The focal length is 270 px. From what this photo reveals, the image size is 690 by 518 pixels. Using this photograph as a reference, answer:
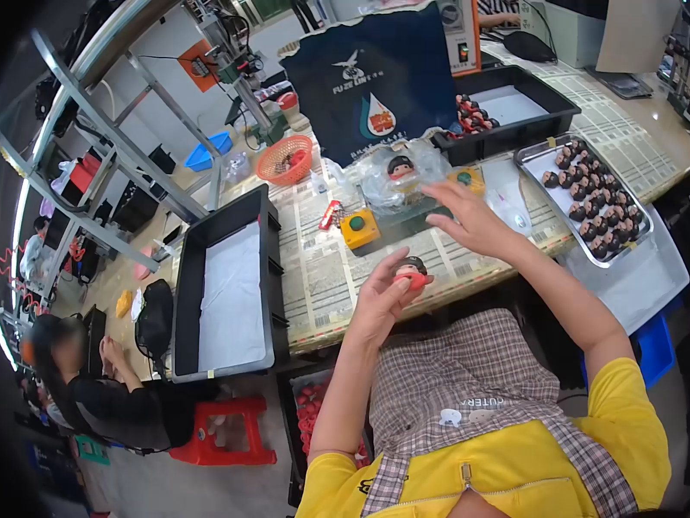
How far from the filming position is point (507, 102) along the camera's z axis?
0.622 metres

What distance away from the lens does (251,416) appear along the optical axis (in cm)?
115.3

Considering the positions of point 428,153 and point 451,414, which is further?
point 428,153

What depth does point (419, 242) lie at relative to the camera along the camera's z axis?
0.518m

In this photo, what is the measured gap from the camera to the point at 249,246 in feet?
2.238

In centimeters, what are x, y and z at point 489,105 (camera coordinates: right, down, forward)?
(42.9, -47.8, 63.2)

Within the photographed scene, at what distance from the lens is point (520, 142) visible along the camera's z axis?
1.642ft

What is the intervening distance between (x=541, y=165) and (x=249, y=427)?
5.255 feet

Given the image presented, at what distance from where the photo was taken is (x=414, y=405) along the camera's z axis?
50.2 cm

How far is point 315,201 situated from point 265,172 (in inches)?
8.91

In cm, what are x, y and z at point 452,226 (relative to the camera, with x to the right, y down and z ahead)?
(14.0, -4.3, 33.1)

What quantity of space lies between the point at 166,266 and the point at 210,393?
734 millimetres

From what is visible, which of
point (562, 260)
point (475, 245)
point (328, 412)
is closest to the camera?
point (475, 245)

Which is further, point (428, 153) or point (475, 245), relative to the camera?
point (428, 153)

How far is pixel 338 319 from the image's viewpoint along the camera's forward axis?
1.675 ft

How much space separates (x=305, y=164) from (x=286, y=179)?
2.77 inches

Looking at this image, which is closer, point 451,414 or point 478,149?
point 451,414

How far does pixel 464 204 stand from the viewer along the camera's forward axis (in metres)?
0.315

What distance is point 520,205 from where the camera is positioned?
45.8cm

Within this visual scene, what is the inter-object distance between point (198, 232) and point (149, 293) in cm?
29.8

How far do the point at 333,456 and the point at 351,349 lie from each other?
0.185 meters

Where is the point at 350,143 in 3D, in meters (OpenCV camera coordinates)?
(0.005, -0.148, 0.323)

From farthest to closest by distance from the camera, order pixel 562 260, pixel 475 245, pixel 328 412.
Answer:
pixel 562 260
pixel 328 412
pixel 475 245
